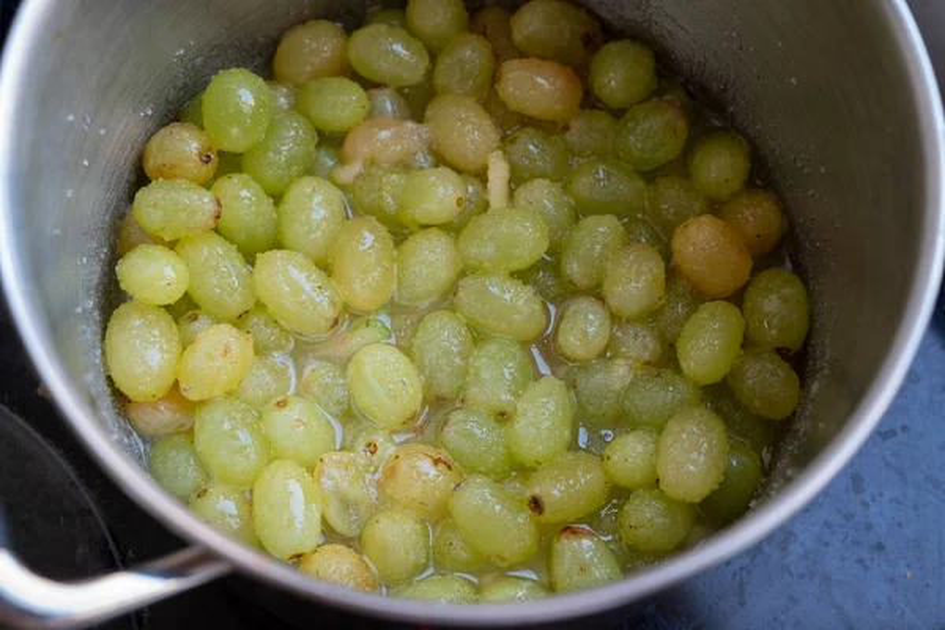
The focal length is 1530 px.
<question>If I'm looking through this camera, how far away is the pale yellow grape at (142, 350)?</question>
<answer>approximately 0.349 m</answer>
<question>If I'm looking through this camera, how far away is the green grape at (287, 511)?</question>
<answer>approximately 0.332 m</answer>
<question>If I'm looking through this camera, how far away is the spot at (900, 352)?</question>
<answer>approximately 0.301 m</answer>
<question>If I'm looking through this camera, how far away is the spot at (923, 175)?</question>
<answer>approximately 0.316 m</answer>
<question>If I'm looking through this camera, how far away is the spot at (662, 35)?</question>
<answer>approximately 0.407 m</answer>
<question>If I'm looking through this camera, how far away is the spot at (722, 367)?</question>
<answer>approximately 0.360 m</answer>
